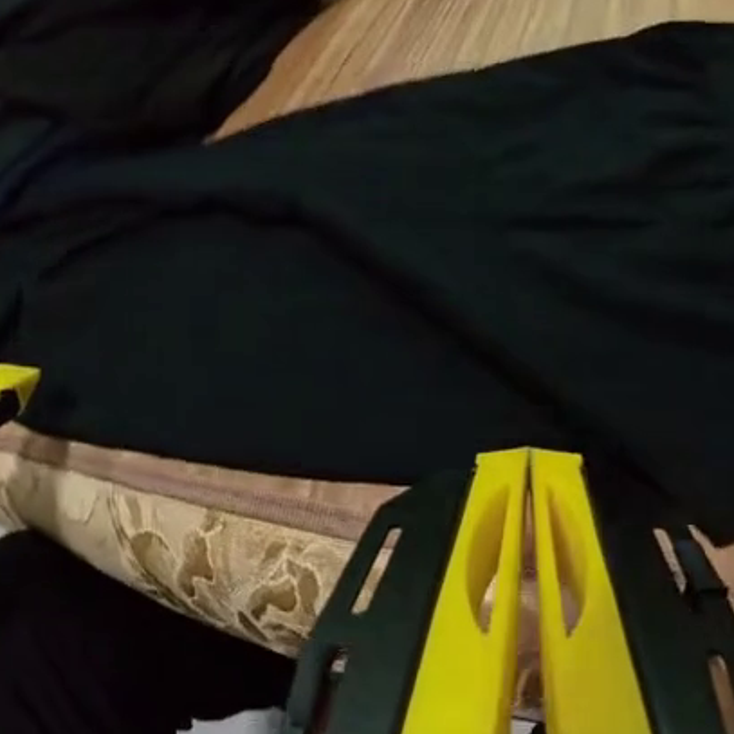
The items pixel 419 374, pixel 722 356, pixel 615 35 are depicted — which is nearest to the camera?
pixel 722 356

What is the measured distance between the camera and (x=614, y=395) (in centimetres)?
24.7

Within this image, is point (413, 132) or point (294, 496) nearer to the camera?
point (294, 496)

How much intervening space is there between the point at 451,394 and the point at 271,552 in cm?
14.8

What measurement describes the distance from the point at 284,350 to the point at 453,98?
0.263 meters

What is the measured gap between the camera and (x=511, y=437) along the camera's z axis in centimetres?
26.2

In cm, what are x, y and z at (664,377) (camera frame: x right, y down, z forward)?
(16.0, 0.1, 24.0)

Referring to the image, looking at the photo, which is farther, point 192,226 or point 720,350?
point 192,226

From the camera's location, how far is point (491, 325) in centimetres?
29.6

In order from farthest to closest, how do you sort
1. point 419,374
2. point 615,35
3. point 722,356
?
point 615,35
point 419,374
point 722,356

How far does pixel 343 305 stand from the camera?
350 mm

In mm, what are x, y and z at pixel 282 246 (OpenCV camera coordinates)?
(-69, -94, 402)

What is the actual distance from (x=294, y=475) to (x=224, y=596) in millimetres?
104

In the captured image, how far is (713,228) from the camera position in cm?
26.6

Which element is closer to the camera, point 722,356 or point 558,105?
point 722,356

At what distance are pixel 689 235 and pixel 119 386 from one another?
1.444 ft

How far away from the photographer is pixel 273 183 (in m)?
0.436

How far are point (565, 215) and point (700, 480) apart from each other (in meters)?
0.195

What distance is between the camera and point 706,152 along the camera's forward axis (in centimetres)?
29.3

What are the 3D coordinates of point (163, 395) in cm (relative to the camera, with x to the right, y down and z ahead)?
(-15.8, 1.6, 38.6)

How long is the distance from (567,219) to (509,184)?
5.4 cm

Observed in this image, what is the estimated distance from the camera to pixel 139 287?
0.457 meters

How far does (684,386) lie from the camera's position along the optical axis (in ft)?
0.764
